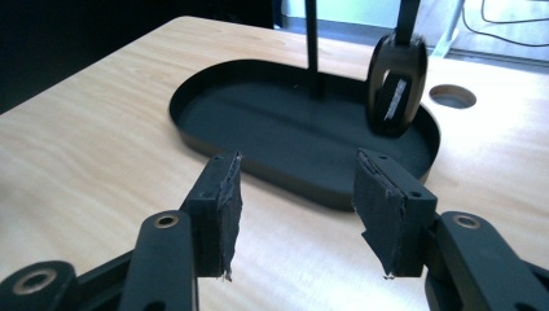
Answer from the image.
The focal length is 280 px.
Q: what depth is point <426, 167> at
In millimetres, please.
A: 261 mm.
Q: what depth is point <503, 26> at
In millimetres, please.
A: 1499 mm.
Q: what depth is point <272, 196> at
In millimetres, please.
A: 262 mm.
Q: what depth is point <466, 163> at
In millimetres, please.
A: 262 mm.
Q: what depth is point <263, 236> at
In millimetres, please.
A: 236 mm.
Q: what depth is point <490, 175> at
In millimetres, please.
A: 251 mm.
